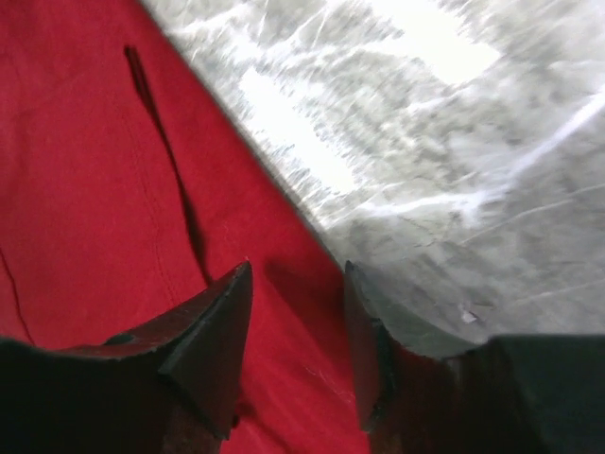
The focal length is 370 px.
The fabric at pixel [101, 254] has a depth from the camera of 21.1 centimetres.
The lateral shift required before the jaws line up with the fabric is 11.4 centimetres left.
